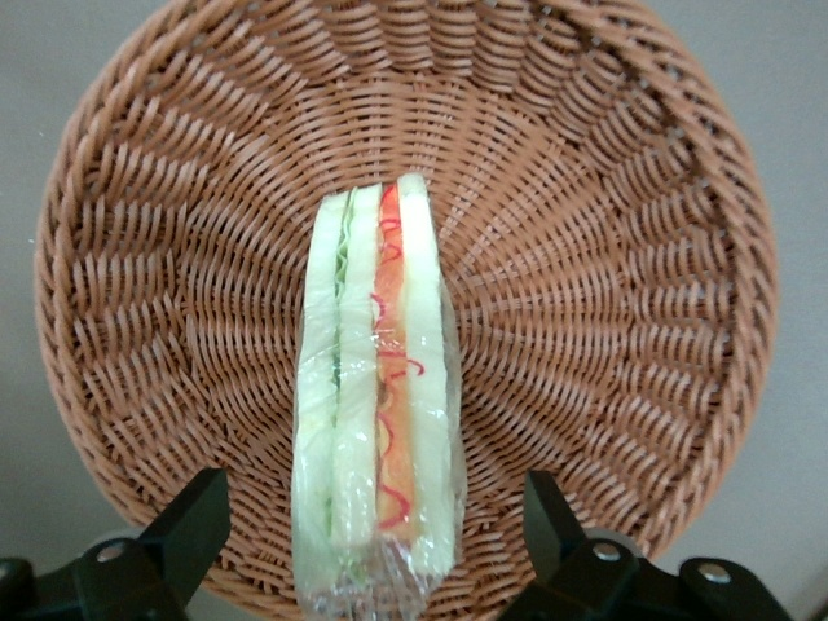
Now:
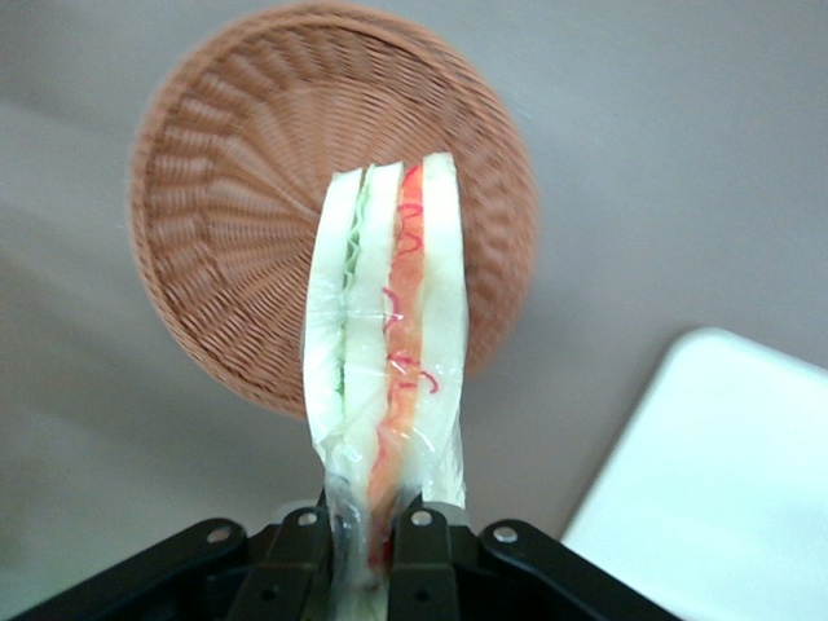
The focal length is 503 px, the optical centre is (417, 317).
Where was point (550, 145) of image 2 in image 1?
hidden
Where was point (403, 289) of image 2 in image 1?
moved
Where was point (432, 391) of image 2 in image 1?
moved
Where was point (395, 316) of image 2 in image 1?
moved
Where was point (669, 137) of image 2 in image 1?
out of view
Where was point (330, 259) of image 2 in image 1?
moved
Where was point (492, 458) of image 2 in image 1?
out of view
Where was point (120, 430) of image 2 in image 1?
out of view
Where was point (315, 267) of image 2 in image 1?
moved
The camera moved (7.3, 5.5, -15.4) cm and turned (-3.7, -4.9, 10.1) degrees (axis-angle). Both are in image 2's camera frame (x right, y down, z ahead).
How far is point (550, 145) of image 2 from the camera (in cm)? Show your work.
In image 1: hidden, so can't triangulate
Depth ≈ 37.4 cm
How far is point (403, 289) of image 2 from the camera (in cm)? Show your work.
In image 1: it moved, so can't triangulate
Depth ≈ 14.9 cm
